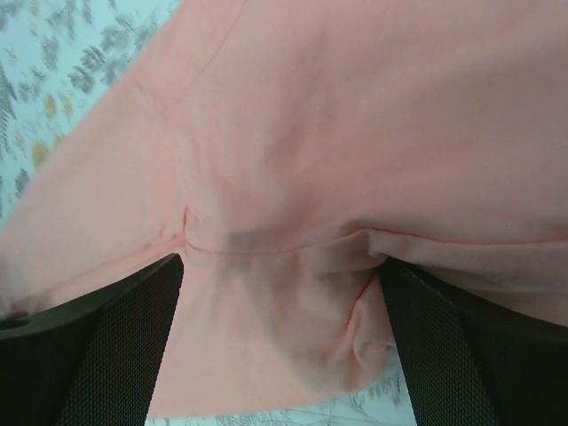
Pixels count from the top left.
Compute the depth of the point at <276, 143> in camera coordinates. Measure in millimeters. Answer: Around 154 mm.
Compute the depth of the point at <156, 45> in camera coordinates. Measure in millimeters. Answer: Around 194 mm.
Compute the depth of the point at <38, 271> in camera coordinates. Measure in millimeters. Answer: Around 359 mm.
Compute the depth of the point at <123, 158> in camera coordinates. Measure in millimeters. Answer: Around 235 mm.
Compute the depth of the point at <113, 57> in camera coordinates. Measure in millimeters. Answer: Around 223 mm.
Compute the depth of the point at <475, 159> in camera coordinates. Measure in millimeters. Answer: Around 114 mm.
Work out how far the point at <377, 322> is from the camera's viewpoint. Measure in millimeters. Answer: Around 141 mm.
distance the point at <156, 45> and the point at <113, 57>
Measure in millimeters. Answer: Around 49 mm.
